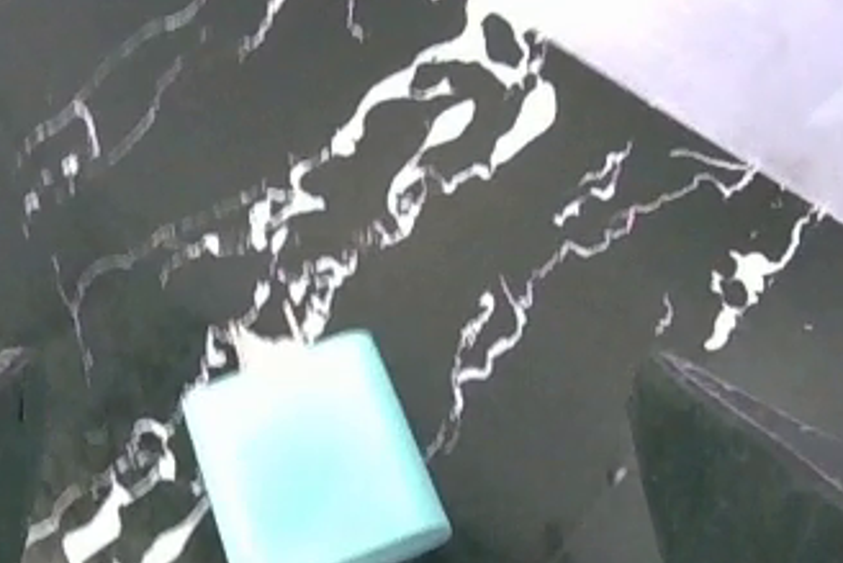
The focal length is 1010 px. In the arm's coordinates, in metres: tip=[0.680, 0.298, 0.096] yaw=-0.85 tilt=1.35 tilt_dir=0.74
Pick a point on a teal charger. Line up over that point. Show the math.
Teal charger: at (314, 469)
Where the gripper would land: (360, 464)
Gap right in the picture ≈ -0.008 m
Gap up in the picture ≈ -0.001 m
Picture right, in the arm's axes = (cos(yaw), sin(yaw)) = (cos(-0.85), sin(-0.85)) = (0.660, -0.751)
Picture up, in the arm's axes = (-sin(yaw), cos(yaw)) = (0.751, 0.660)
Move = gap right × picture right + gap up × picture up = -0.008 × (0.660, -0.751) + (-0.001) × (0.751, 0.660) = (-0.006, 0.005) m
Goal = tip + move = (0.680, 0.298) + (-0.006, 0.005) = (0.674, 0.303) m
Distance to move = √((-0.006)² + 0.005²) = 0.008 m
Lined up before the move (within 0.02 m)? 0.008 < 0.02, so yes
